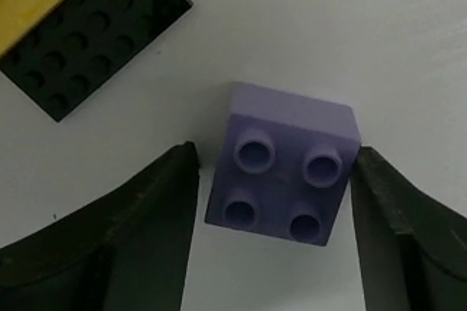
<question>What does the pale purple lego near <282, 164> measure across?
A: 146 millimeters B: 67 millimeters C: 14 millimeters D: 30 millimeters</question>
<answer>D</answer>
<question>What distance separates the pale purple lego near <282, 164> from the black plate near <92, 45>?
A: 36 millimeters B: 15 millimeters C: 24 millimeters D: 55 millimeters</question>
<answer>D</answer>
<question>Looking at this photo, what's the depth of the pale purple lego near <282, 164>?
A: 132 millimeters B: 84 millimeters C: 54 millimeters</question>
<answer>A</answer>
